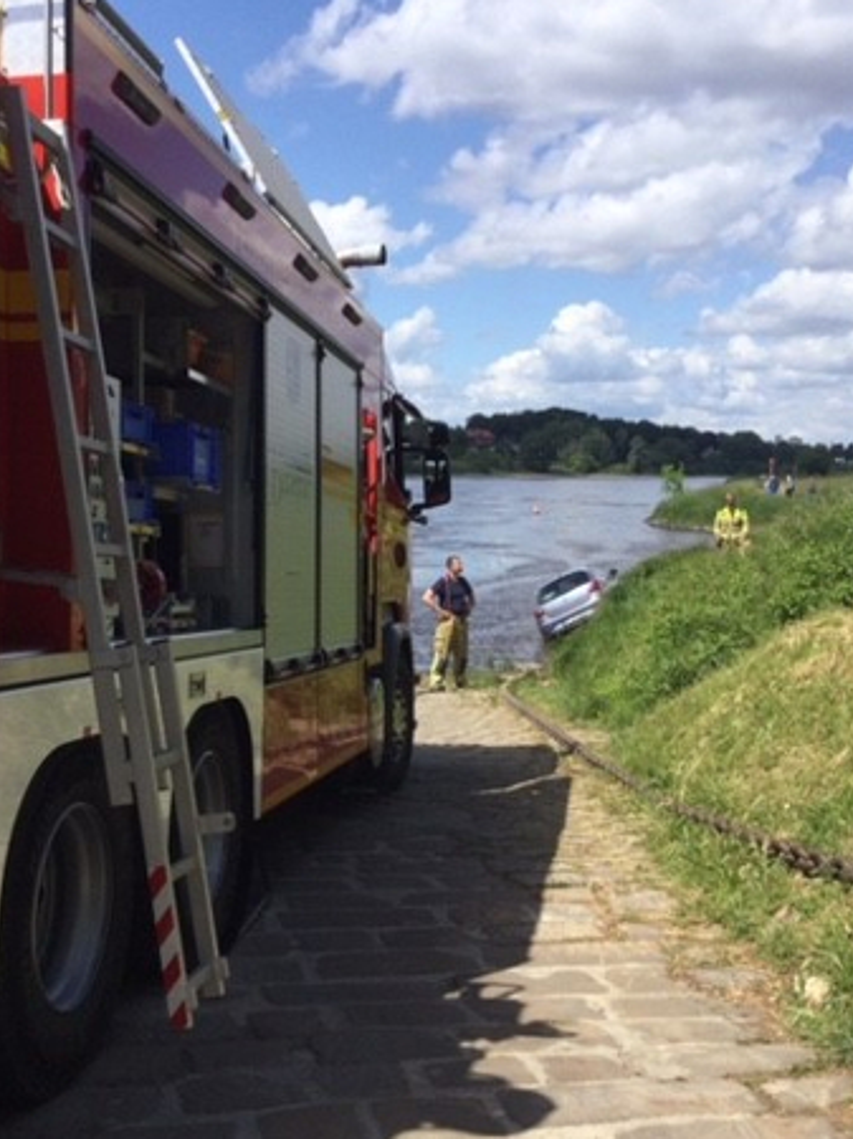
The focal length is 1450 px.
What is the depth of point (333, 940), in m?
6.391
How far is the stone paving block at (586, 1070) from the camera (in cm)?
473.8
